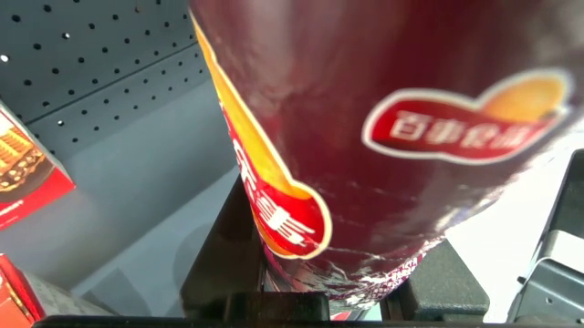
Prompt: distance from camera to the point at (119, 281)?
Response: About 22.8 centimeters.

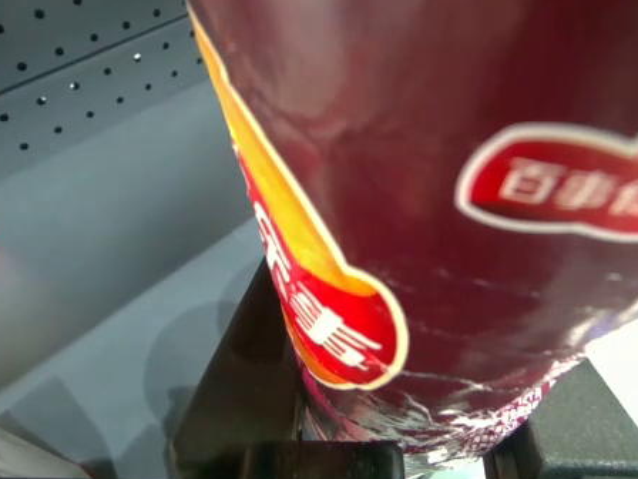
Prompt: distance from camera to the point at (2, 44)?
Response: About 29.5 centimeters.

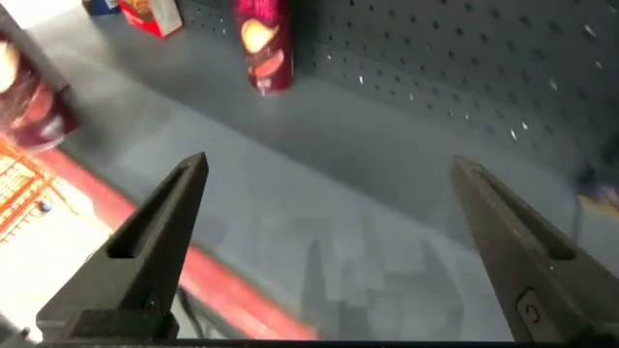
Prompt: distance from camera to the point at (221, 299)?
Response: About 29.3 centimeters.

